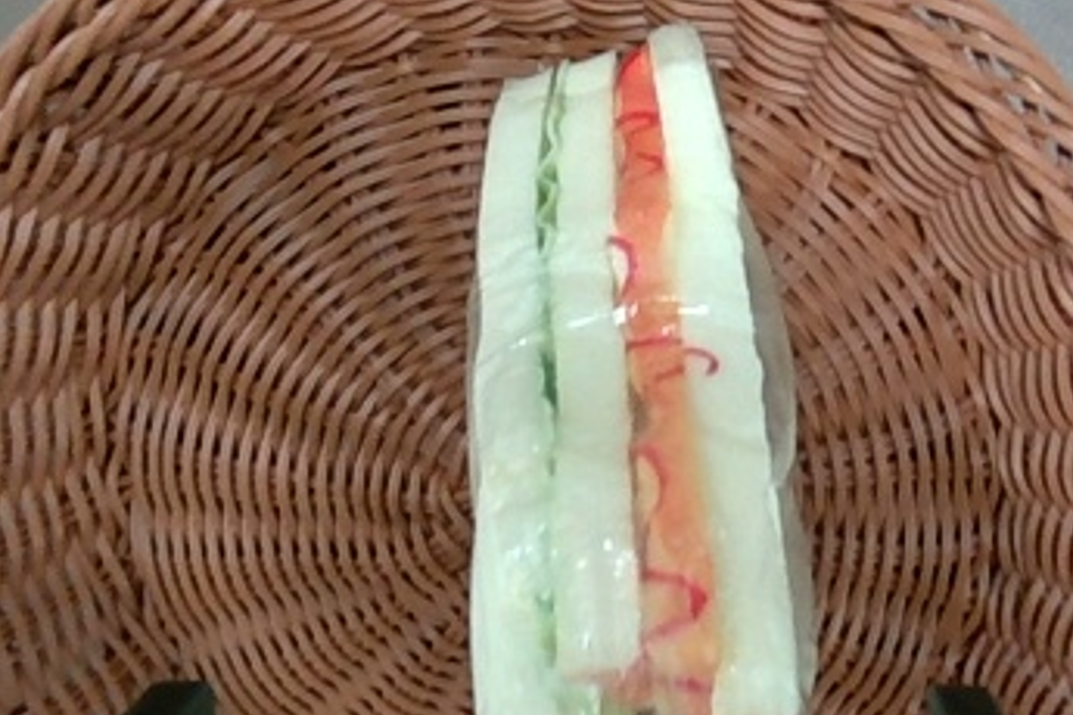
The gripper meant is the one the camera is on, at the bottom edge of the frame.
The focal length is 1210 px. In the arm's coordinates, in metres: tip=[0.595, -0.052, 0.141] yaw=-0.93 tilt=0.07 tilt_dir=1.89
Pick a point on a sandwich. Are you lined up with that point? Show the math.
Sandwich: at (626, 415)
Going straight down, the gripper lands at: (590, 672)
Offset right in the picture ≈ 0.003 m
Offset up in the picture ≈ 0.031 m
Picture right, in the arm's axes = (cos(yaw), sin(yaw)) = (cos(-0.93), sin(-0.93)) = (0.598, -0.802)
Picture up, in the arm's axes = (-sin(yaw), cos(yaw)) = (0.802, 0.598)
Move = offset right · picture right + offset up · picture up = 0.003 · (0.598, -0.802) + 0.031 · (0.802, 0.598) = (0.027, 0.016) m
Target = tip + move = (0.595, -0.052) + (0.027, 0.016) = (0.622, -0.036) m
Length of the move = √(0.027² + 0.016²) = 0.031 m
Lined up (within 0.02 m)? 0.031 ≥ 0.02, so no
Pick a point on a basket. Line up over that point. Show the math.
Basket: at (132, 362)
Going straight down, the gripper lands at: (590, 672)
Offset right in the picture ≈ -0.130 m
Offset up in the picture ≈ 0.023 m
Picture right, in the arm's axes = (cos(yaw), sin(yaw)) = (cos(-0.93), sin(-0.93)) = (0.598, -0.802)
Picture up, in the arm's axes = (-sin(yaw), cos(yaw)) = (0.802, 0.598)
Move = offset right · picture right + offset up · picture up = -0.130 · (0.598, -0.802) + 0.023 · (0.802, 0.598) = (-0.059, 0.118) m
Target = tip + move = (0.595, -0.052) + (-0.059, 0.118) = (0.536, 0.066) m
Length of the move = √((-0.059)² + 0.118²) = 0.132 m
Lined up already (within 0.02 m)? 0.132 ≥ 0.02, so no
